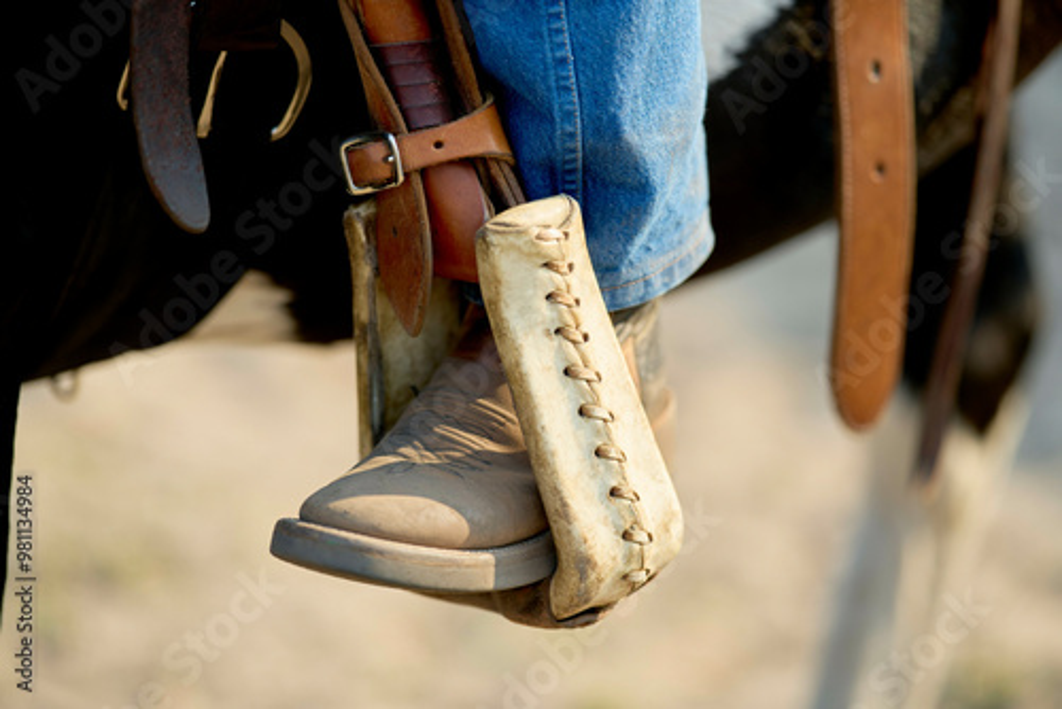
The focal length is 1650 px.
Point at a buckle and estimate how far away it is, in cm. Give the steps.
Pixel: (387, 160)
Opposite edges: (366, 194), (381, 132)
Span in the image = √((381 - 366)² + (194 - 132)²) = 64 px
Physical span ≈ 2.5 cm
Depth = focal length · physical span / span in the image = 1650 · 2.5 / 64 = 64.5 cm
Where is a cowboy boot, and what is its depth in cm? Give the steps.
Pixel: (459, 489)
Opposite edges: (332, 574), (655, 340)
Span in the image = √((655 - 332)² + (574 - 340)²) = 399 px
Physical span ≈ 16.2 cm
Depth = focal length · physical span / span in the image = 1650 · 16.2 / 399 = 67.0 cm
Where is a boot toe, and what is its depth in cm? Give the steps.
Pixel: (430, 508)
Opposite edges: (306, 499), (544, 514)
Span in the image = √((544 - 306)² + (514 - 499)²) = 238 px
Physical span ≈ 9.5 cm
Depth = focal length · physical span / span in the image = 1650 · 9.5 / 238 = 65.9 cm
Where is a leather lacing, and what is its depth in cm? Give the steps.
Pixel: (591, 385)
Opposite edges: (549, 228), (646, 580)
Span in the image = √((646 - 549)² + (580 - 228)²) = 365 px
Physical span ≈ 14.7 cm
Depth = focal length · physical span / span in the image = 1650 · 14.7 / 365 = 66.5 cm
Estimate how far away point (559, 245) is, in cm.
64.6
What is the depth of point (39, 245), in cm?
69.0
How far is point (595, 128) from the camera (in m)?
0.660
